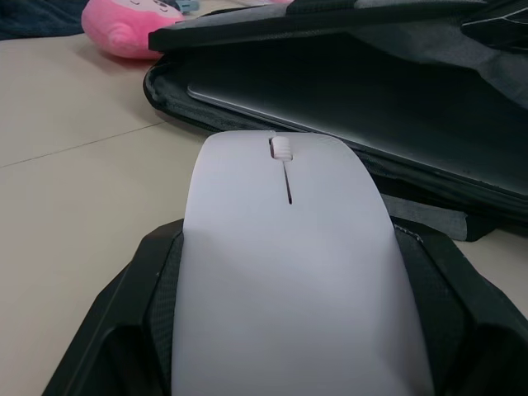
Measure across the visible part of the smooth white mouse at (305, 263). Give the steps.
True size ~ 5.4 cm
Opposite edges: (181, 263), (403, 263)
Size in pixels = 403 - 181 = 222 px
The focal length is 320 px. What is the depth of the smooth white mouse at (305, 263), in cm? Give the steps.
Distance from the camera = focal length * true size / size in pixels = 320 * 5.4 / 222 = 7.8 cm
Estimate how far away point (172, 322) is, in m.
0.069
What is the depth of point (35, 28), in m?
0.320
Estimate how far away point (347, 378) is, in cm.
6.5
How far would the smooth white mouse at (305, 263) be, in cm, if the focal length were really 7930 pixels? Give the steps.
Distance from the camera = focal length * true size / size in pixels = 7930 * 5.4 / 222 = 192.9 cm
